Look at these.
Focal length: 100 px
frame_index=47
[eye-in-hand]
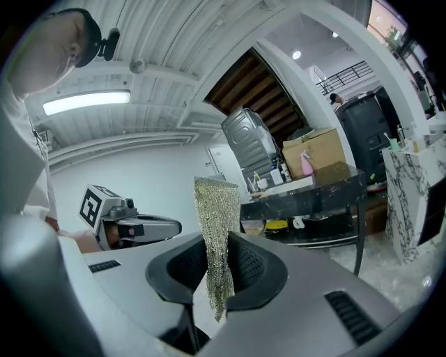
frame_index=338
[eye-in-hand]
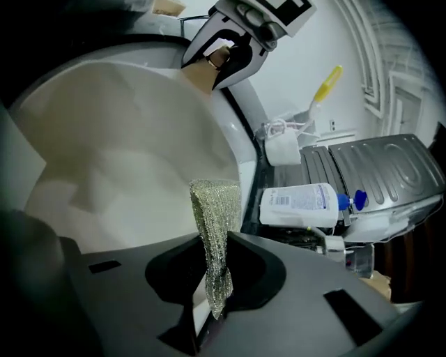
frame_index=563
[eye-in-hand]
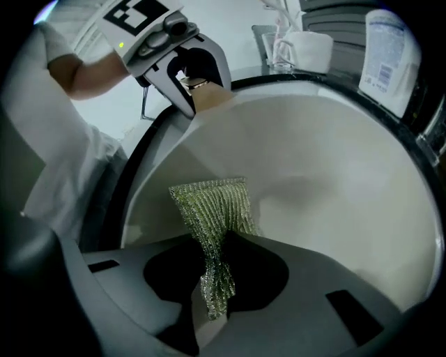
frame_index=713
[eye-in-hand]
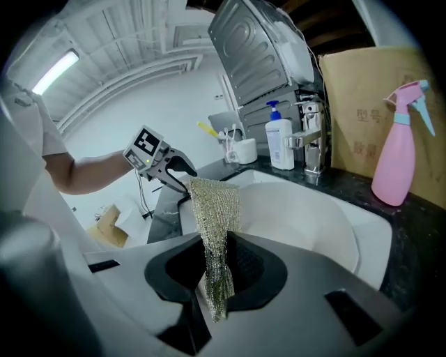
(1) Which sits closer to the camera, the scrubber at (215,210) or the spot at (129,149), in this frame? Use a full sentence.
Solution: For the scrubber at (215,210) versus the spot at (129,149), closer to the camera is the scrubber at (215,210).
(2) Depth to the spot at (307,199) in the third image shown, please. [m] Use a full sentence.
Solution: Relative to the camera, the spot at (307,199) in the third image shown sits at a depth of 0.11 metres.
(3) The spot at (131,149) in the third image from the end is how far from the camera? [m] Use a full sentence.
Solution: Looking through the camera, the spot at (131,149) in the third image from the end is about 0.12 metres away.
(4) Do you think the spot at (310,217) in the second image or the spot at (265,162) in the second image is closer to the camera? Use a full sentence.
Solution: The nearer to the camera, of the spot at (310,217) in the second image and the spot at (265,162) in the second image, is the spot at (310,217) in the second image.
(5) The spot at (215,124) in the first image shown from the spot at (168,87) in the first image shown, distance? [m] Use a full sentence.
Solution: From the spot at (215,124) in the first image shown to the spot at (168,87) in the first image shown it is 1.54 metres.
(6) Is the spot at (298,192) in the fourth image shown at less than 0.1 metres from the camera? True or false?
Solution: False.
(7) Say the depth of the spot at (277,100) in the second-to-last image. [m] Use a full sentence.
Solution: The camera is separated from the spot at (277,100) in the second-to-last image by 0.09 metres.
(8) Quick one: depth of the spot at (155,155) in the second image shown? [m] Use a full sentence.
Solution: The distance between the lens and the spot at (155,155) in the second image shown is 0.15 metres.
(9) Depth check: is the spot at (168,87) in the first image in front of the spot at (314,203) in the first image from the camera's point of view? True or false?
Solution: False.
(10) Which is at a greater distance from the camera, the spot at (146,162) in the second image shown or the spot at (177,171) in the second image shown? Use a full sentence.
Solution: Comparing how far the spot at (146,162) in the second image shown and the spot at (177,171) in the second image shown are from the camera, the farther is the spot at (177,171) in the second image shown.
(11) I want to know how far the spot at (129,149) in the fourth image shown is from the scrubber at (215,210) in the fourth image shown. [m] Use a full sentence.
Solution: The segment joining the spot at (129,149) in the fourth image shown and the scrubber at (215,210) in the fourth image shown has a length of 0.22 metres.
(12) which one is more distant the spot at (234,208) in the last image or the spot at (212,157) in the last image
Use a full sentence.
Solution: Of the spot at (234,208) in the last image and the spot at (212,157) in the last image, the one farther from the camera is the spot at (212,157) in the last image.
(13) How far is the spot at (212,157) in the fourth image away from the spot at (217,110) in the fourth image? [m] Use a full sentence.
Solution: The estimated distance from the spot at (217,110) in the fourth image to the spot at (212,157) in the fourth image is 1.05 metres.
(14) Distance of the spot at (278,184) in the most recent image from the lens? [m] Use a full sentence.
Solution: The distance from the camera to the spot at (278,184) in the most recent image is 0.28 metres.
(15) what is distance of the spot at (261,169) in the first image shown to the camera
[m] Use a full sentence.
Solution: The distance between the lens and the spot at (261,169) in the first image shown is 1.42 metres.
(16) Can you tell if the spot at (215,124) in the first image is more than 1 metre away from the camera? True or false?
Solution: True.
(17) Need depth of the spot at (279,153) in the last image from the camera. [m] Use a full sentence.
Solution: The distance from the camera to the spot at (279,153) in the last image comes out to 0.29 metres.
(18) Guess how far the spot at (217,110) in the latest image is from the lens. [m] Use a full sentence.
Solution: The depth of the spot at (217,110) in the latest image is 2.05 metres.
